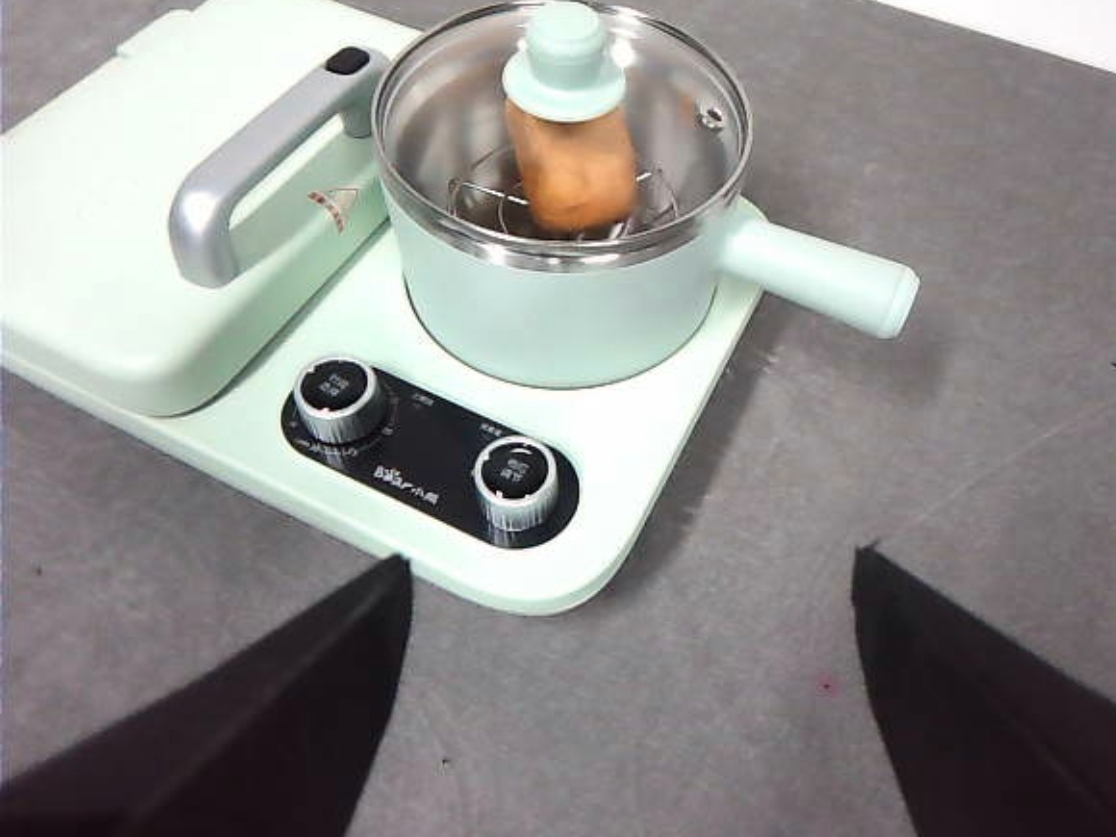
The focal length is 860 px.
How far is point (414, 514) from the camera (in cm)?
34.8
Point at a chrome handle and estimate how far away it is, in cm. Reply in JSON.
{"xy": [253, 166], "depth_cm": 35.8}
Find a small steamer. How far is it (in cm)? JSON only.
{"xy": [549, 308], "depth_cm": 34.2}
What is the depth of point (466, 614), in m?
0.382
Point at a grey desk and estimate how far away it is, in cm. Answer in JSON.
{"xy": [1001, 397], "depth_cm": 46.9}
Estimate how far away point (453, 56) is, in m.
0.381
